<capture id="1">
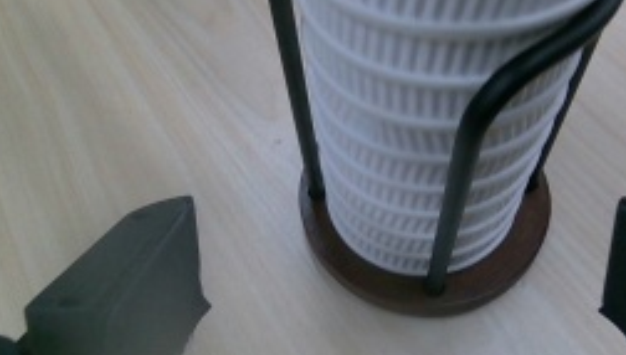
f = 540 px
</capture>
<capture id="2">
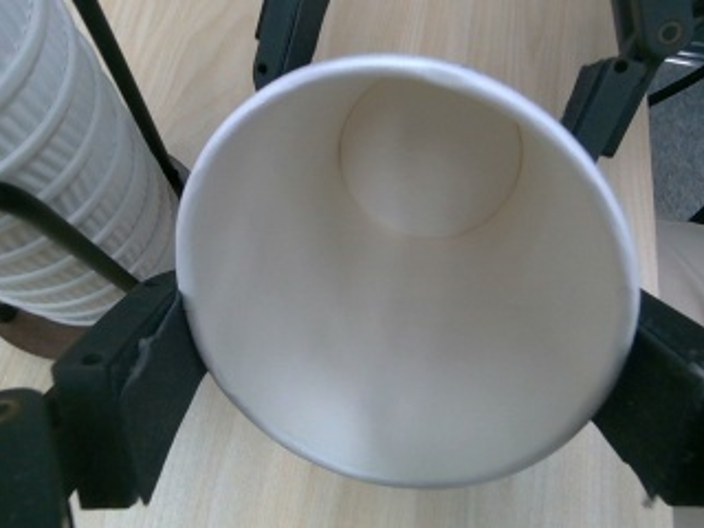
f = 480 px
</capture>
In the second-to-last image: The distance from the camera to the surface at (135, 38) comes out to 31.7 cm.
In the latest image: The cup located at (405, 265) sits 13.5 cm from the camera.
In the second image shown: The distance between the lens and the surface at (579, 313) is 8.2 cm.
